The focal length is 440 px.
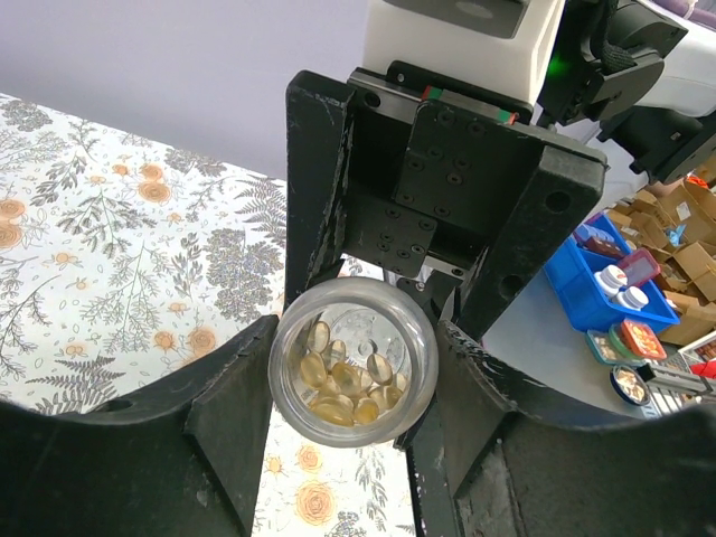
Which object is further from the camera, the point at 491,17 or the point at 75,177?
the point at 75,177

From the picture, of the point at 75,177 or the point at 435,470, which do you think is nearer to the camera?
the point at 435,470

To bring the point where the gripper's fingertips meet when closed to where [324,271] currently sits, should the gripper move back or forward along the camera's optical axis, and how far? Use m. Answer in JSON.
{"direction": "forward", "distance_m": 0.022}

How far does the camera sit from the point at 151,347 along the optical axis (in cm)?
45.3

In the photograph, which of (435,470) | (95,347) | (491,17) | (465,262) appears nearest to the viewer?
(491,17)

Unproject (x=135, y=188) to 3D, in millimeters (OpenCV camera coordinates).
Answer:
(-301, -113, 583)

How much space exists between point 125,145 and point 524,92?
0.640 meters

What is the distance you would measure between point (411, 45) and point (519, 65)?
0.033m

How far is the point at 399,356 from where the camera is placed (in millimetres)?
136

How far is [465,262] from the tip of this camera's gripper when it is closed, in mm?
49

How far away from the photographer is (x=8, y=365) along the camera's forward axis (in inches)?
15.25

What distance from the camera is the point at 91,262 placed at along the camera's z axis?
485 mm

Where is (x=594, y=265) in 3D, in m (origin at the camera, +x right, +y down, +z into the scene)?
(0.481, -0.014, 0.887)

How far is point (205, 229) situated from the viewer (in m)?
0.586

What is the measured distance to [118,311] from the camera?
46.2 centimetres

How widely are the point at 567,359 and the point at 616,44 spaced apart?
0.620 m

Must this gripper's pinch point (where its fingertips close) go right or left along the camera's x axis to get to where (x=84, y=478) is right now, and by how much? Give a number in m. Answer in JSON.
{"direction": "left", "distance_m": 0.030}

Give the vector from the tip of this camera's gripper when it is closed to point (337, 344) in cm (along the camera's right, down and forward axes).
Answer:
(-0.5, 0.4, -0.9)

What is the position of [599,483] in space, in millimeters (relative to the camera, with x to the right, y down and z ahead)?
(29, 26, 52)

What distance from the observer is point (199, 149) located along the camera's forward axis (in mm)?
724

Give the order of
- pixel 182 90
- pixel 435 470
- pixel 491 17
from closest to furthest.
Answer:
pixel 491 17, pixel 435 470, pixel 182 90

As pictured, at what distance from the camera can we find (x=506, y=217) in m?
0.142

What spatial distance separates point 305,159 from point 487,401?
94mm

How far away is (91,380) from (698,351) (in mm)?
3211

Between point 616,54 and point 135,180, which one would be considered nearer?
point 616,54

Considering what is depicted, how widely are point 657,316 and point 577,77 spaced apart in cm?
73.2

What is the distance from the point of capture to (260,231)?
2.062 feet
